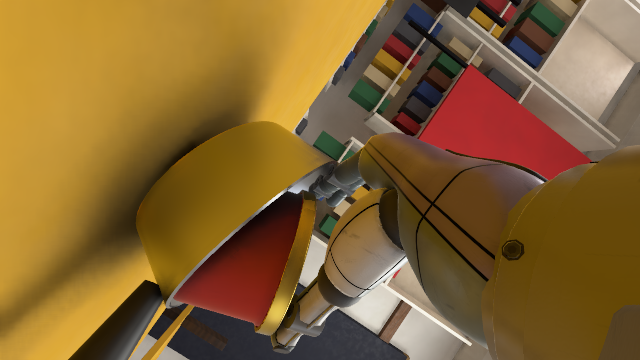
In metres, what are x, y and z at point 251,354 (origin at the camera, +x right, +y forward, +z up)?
(-0.726, 2.685, -1.850)

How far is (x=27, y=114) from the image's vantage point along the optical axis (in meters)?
0.06

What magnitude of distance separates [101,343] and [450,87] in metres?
2.78

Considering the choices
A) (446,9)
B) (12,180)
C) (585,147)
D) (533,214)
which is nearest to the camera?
(533,214)

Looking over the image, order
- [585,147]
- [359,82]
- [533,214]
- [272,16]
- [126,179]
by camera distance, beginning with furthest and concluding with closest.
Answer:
1. [585,147]
2. [359,82]
3. [272,16]
4. [126,179]
5. [533,214]

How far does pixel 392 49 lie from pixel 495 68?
3.358ft

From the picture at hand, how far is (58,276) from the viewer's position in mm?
114

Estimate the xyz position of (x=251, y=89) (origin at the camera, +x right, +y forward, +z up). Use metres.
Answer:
(-0.048, 0.178, 0.064)

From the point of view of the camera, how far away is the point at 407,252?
77mm

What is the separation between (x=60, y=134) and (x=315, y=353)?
327.5 centimetres

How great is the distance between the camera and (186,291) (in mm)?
128

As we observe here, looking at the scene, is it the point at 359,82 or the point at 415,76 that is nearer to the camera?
the point at 359,82

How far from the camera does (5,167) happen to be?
65 mm

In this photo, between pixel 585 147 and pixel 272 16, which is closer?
pixel 272 16

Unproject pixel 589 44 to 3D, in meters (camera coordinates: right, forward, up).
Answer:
(3.025, 2.842, 1.521)

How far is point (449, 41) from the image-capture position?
2.46m

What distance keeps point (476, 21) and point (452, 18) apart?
28.8 cm

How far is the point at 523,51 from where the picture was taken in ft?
8.09

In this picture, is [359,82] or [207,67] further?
[359,82]

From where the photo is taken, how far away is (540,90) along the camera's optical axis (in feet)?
8.00

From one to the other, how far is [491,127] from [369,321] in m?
2.37

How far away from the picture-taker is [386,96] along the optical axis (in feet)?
8.04

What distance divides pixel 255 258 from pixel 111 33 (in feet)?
0.33
